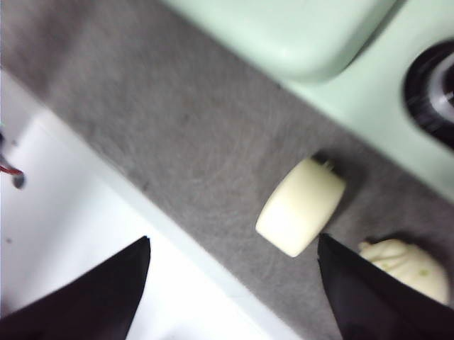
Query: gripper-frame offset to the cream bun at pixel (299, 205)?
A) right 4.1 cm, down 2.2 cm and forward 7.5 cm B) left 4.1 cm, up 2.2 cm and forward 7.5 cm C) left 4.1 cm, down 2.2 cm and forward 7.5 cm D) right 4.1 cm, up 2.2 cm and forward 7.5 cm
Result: A
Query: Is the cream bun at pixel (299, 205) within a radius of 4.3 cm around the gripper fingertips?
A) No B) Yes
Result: A
